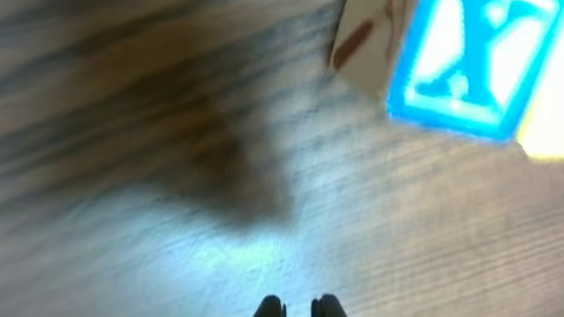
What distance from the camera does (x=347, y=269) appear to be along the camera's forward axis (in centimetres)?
11.9

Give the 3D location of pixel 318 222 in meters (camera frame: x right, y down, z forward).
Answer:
(0.010, 0.018, 0.108)

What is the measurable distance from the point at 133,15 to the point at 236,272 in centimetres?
7.1

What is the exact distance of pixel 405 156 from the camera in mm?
104

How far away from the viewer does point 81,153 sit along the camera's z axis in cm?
8.5

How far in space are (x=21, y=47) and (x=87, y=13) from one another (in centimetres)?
1.4

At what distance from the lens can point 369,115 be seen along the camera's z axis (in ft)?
0.316

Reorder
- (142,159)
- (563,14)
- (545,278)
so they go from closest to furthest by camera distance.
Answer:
(563,14)
(142,159)
(545,278)

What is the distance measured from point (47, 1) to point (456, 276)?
0.461 ft

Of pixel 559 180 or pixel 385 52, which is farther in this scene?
pixel 559 180

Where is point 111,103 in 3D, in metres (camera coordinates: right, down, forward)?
(-0.036, -0.011, 0.082)

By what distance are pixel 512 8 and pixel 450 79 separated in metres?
0.014

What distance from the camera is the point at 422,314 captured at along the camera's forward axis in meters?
0.138

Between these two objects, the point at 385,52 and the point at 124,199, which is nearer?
the point at 385,52

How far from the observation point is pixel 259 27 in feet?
0.267

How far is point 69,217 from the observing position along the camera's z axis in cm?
9.0

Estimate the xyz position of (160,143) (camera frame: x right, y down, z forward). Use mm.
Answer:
(-28, -3, 88)

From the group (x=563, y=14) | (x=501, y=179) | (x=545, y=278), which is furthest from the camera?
(x=545, y=278)

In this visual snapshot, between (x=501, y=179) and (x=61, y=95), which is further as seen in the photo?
(x=501, y=179)

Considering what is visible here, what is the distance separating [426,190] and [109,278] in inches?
3.62

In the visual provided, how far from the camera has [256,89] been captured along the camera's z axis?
87 mm

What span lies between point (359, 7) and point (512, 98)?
0.033m

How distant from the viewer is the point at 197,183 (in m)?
0.094
